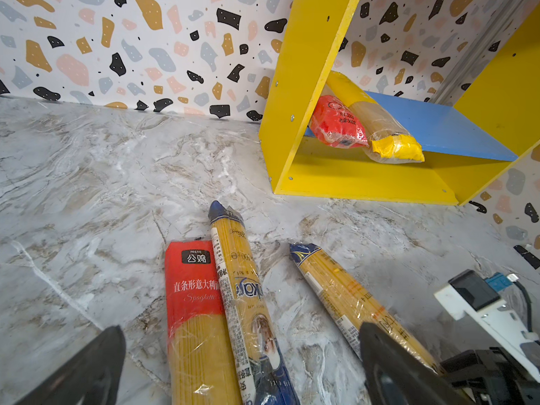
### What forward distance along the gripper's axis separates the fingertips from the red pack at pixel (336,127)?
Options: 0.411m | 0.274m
0.274m

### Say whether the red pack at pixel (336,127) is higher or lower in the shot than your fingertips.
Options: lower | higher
higher

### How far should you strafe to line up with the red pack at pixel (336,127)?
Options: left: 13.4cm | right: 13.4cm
right: 13.4cm

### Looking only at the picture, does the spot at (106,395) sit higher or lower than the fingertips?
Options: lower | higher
lower

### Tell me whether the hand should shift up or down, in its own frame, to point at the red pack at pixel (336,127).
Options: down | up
up

